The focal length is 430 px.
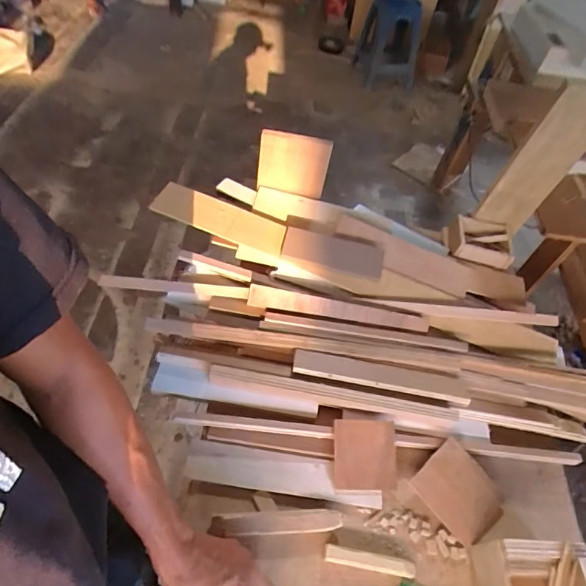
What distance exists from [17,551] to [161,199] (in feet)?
1.988

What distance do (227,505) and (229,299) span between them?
301 millimetres

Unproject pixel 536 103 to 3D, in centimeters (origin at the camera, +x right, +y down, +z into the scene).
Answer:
(54.5, -42.4, 96.2)

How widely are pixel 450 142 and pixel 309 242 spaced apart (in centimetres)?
135.9

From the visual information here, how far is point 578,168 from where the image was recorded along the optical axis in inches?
37.13

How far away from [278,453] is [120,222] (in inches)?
57.61

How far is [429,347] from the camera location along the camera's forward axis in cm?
66.1

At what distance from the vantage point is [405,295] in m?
0.701

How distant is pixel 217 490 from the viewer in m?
0.547

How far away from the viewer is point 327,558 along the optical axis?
0.513 m

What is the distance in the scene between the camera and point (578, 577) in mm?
466

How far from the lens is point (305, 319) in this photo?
66.9 cm

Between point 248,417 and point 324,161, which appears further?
point 324,161

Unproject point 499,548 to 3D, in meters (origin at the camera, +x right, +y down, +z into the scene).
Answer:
(0.235, 0.291, 0.488)

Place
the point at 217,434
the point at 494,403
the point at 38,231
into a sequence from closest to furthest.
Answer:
the point at 38,231 < the point at 217,434 < the point at 494,403

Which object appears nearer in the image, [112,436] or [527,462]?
[112,436]

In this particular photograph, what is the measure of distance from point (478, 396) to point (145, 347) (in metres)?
1.187

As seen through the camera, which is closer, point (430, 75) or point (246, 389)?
point (246, 389)

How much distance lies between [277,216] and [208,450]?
41.9 cm

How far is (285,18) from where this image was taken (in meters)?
1.987

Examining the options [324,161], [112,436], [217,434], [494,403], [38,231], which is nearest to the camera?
[38,231]

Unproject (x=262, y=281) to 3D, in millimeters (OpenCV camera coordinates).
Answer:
(-50, -19, 705)

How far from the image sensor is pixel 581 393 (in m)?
0.649
